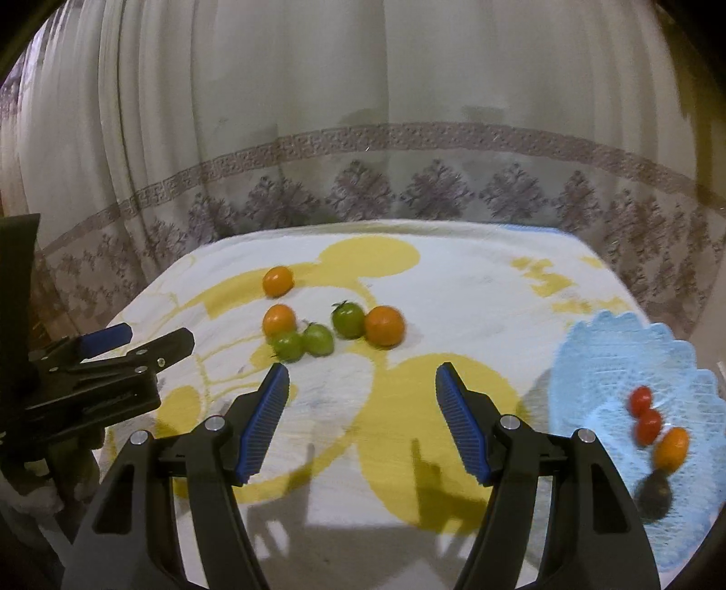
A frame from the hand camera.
<question>Tell me if pixel 493,204 is farther away than the lone orange fruit at 278,280.</question>
<answer>yes</answer>
<question>Give me the depth of pixel 350,97.</question>
<answer>40.6 centimeters</answer>
<question>farther from camera: pixel 468,109 or pixel 128,226?</question>
<answer>pixel 128,226</answer>
